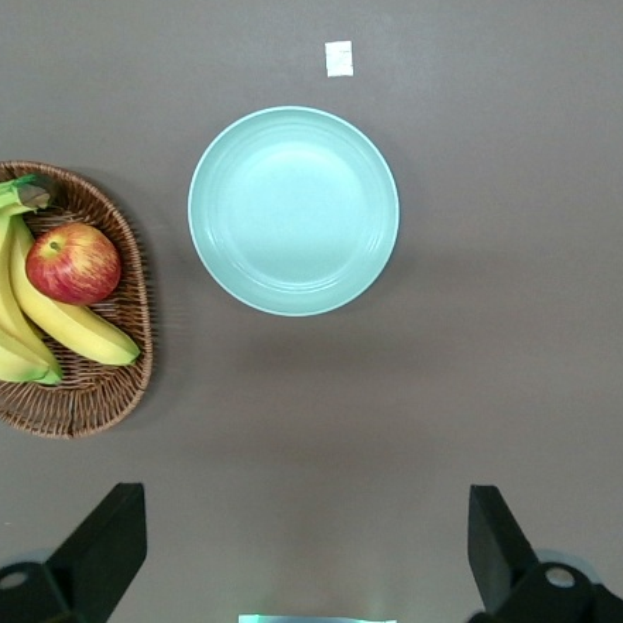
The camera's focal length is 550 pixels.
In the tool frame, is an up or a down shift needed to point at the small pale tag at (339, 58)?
up
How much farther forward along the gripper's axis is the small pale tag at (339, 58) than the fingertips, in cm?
about 35.9 centimeters
